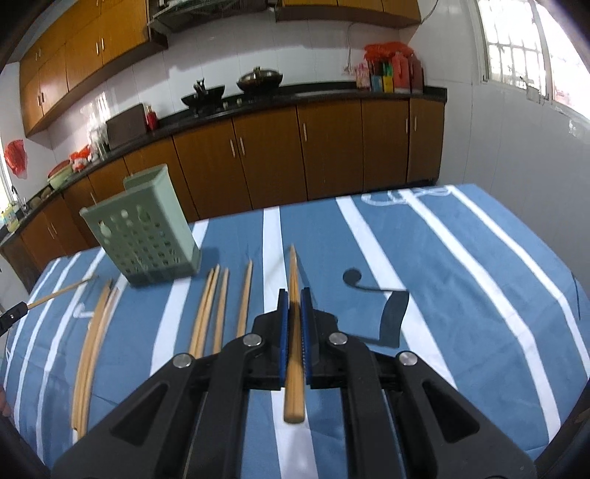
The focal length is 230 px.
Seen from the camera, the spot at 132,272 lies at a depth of 27.1 centimeters.
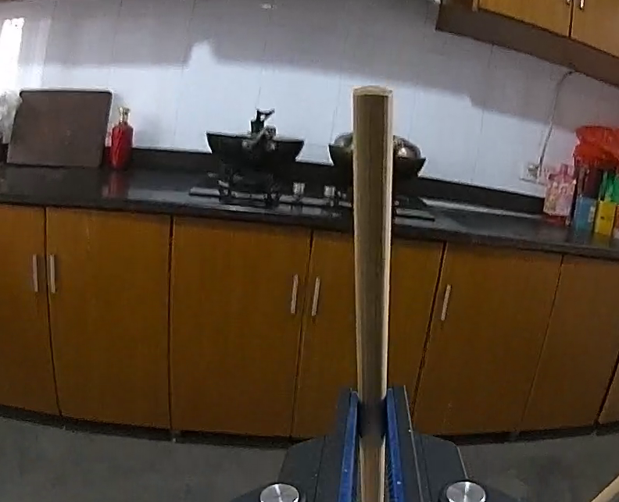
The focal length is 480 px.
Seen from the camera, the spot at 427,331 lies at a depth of 141.0 centimeters.
